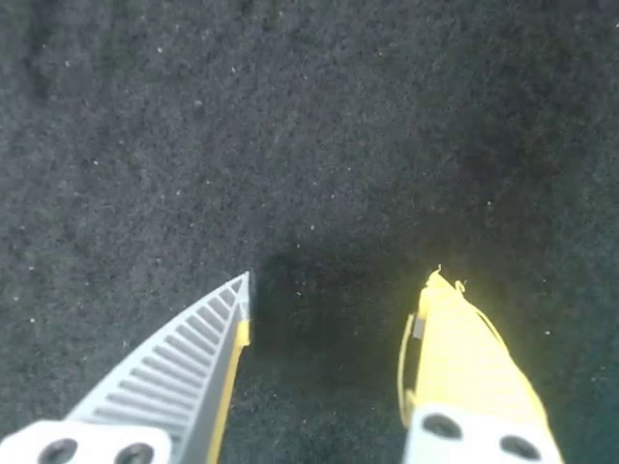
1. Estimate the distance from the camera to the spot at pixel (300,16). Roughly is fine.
Approx. 13 cm
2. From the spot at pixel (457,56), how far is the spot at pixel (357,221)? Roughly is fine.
Approx. 6 cm
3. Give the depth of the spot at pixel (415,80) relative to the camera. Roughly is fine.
Approx. 14 cm
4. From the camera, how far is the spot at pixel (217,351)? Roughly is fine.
Approx. 10 cm
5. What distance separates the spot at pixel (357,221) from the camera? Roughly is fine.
Approx. 14 cm
